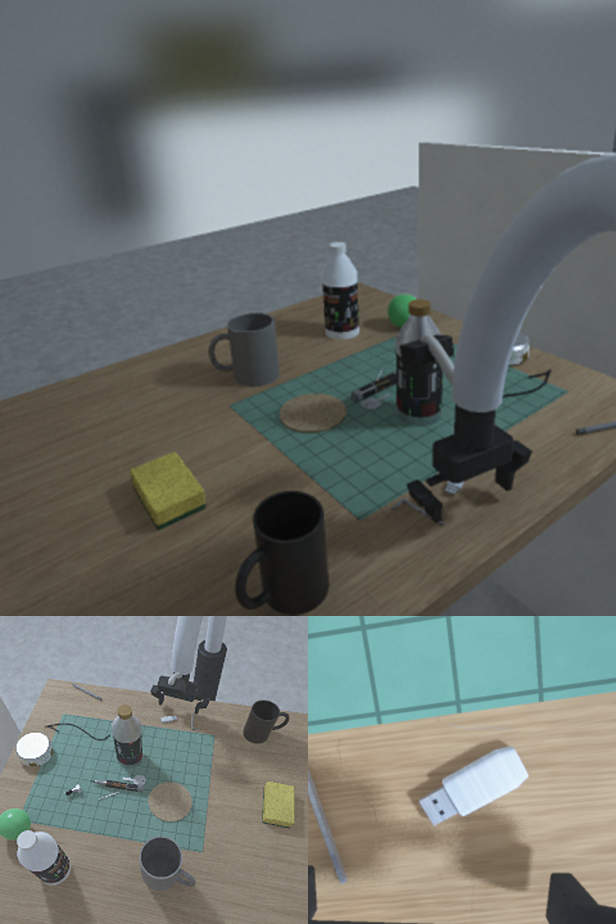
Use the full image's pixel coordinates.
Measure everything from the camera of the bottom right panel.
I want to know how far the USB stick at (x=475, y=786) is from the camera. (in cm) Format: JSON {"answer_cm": 15.3}
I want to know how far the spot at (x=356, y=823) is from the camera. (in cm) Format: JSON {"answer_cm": 16.3}
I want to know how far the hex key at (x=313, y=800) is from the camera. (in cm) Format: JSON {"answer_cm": 15.7}
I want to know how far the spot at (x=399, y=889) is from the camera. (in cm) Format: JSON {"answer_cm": 17.0}
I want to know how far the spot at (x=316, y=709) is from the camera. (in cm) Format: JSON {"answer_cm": 15.2}
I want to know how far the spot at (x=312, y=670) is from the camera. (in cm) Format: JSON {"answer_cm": 14.9}
